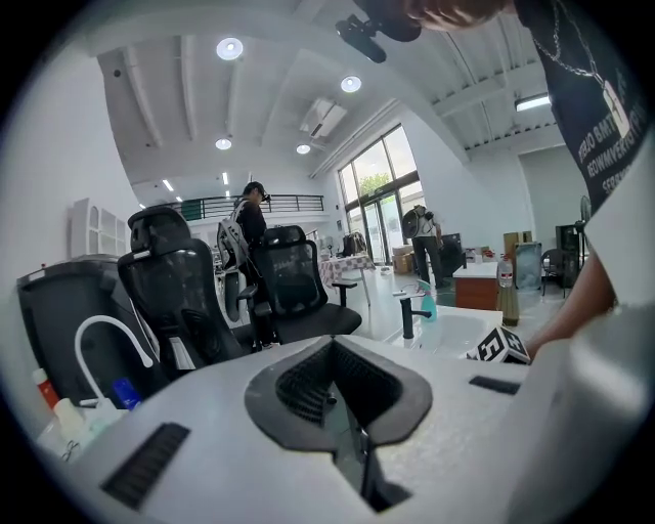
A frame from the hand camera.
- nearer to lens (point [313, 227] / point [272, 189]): point [272, 189]
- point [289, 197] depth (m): 6.45
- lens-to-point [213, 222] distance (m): 4.74
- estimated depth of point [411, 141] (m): 3.31
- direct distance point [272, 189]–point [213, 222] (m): 2.82
